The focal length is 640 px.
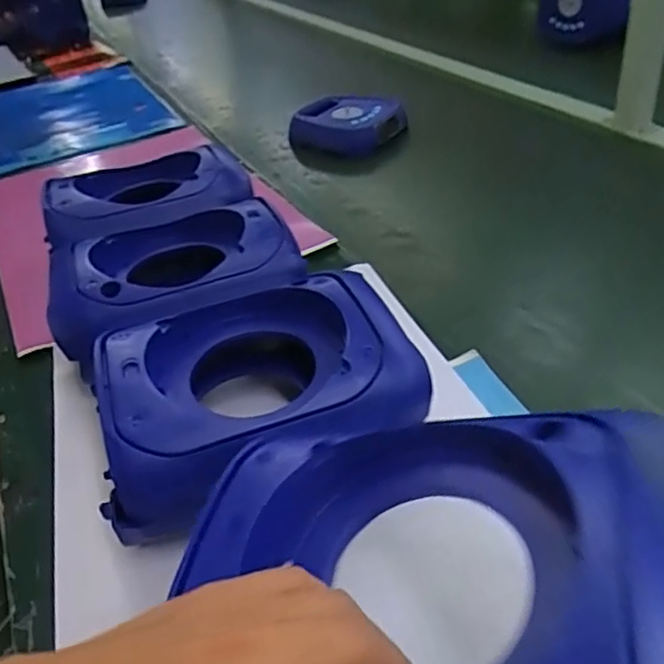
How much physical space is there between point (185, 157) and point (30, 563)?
1.658ft

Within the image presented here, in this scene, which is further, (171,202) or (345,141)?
(345,141)

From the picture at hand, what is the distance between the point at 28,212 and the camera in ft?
3.529

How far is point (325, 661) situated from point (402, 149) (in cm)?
94.5

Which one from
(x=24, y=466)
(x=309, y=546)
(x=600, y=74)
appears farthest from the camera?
(x=600, y=74)

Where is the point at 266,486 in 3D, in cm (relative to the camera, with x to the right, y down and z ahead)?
(-3.2, 7.7, 31.6)

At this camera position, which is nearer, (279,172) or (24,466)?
(24,466)

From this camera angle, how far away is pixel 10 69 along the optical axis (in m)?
2.037

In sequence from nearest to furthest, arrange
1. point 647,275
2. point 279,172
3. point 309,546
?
point 309,546
point 279,172
point 647,275

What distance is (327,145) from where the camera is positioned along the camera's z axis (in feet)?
3.457

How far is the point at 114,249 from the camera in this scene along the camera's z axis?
0.628 metres

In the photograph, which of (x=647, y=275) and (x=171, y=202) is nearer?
(x=171, y=202)

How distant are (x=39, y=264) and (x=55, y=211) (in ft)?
1.602

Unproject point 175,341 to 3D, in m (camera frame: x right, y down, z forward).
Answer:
(-0.120, 0.007, 0.490)

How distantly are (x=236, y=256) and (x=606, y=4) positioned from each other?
4.403 feet

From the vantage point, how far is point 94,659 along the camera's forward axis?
229 millimetres

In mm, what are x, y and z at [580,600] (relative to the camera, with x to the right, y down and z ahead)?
(87, 93, 223)

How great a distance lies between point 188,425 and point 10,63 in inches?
79.82

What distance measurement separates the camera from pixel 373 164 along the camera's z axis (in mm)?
1040

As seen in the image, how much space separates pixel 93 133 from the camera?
125.5 cm

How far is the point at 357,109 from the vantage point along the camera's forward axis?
3.597 ft

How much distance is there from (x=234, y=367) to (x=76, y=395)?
7.29 inches

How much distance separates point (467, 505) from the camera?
0.419 metres
